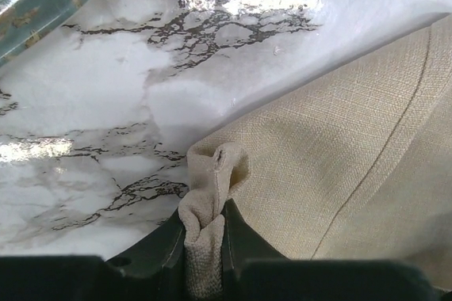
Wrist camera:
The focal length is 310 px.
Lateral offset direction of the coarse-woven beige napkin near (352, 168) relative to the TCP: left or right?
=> Right
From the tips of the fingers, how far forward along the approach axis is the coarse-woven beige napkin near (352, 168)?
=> Approximately 0.8 inches
